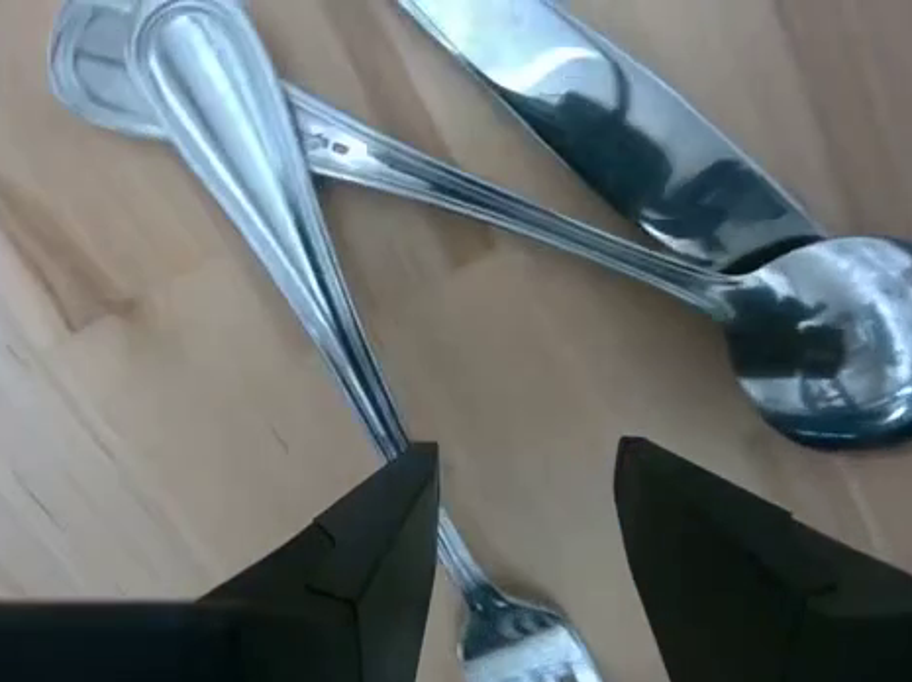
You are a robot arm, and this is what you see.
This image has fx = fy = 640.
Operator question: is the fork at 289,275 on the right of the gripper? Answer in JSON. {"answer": false}
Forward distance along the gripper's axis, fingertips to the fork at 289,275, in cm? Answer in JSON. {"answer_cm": 1.8}
